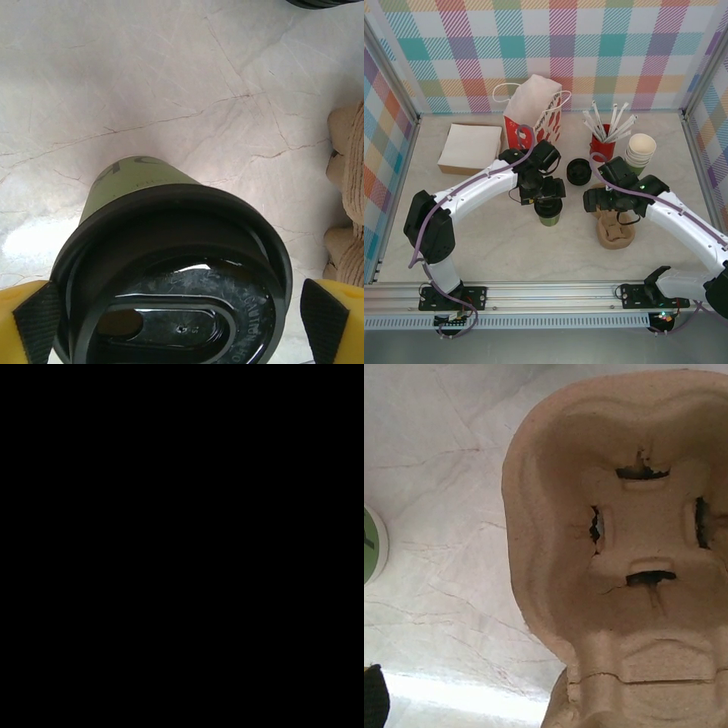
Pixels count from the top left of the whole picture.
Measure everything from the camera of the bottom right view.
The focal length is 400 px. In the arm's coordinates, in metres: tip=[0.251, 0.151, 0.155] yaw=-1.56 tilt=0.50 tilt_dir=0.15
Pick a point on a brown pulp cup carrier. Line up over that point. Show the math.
Brown pulp cup carrier: pixel (661, 545)
Going straight down, the gripper lands at: (592, 638)
Gap right in the picture ≈ 0.030 m
Gap up in the picture ≈ 0.034 m
Picture right, in the arm's axes = (cos(yaw), sin(yaw)) = (cos(-1.56), sin(-1.56)) = (0.011, -1.000)
Picture up, in the arm's axes = (-sin(yaw), cos(yaw)) = (1.000, 0.011)
Move = gap right × picture right + gap up × picture up = 0.030 × (0.011, -1.000) + 0.034 × (1.000, 0.011) = (0.034, -0.030) m
New position = tip + move = (0.251, 0.151) + (0.034, -0.030) = (0.285, 0.121) m
Length of the move = √(0.034² + (-0.030)²) = 0.045 m
Lined up already (within 0.02 m)? 0.045 ≥ 0.02, so no
